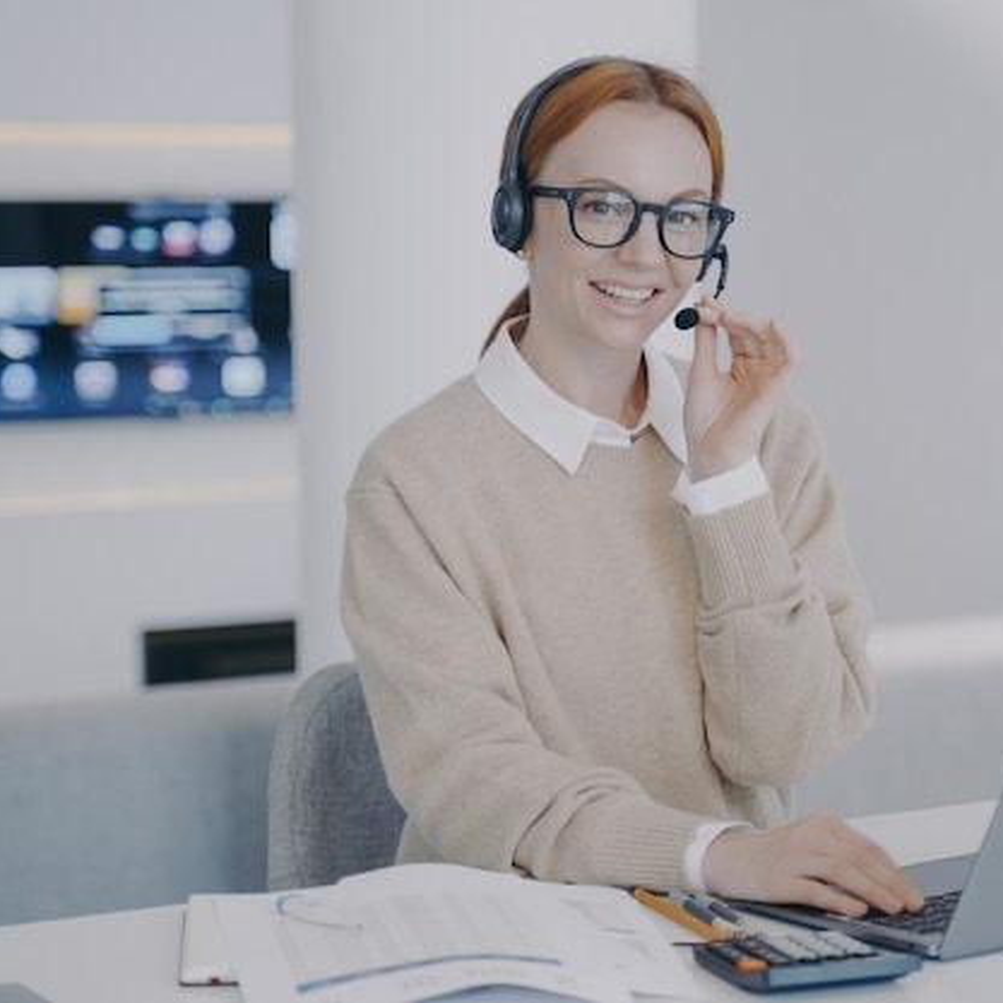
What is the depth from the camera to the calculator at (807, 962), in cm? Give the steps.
Edge pixels: (703, 969), (920, 959)
True size across the line of sight ≈ 15.0 cm
Apparent size = √((920 - 703)² + (969 - 959)²) = 217 px
Focal length ≈ 3150 px
Depth = focal length × true size / apparent size = 3150 × 15.0 / 217 = 217.7 cm
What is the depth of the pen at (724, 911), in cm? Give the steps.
Edge pixels: (699, 893), (745, 933)
True size across the line of sight ≈ 4.4 cm
Apparent size = √((745 - 699)² + (933 - 893)²) = 61 px
Depth = focal length × true size / apparent size = 3150 × 4.4 / 61 = 227.2 cm
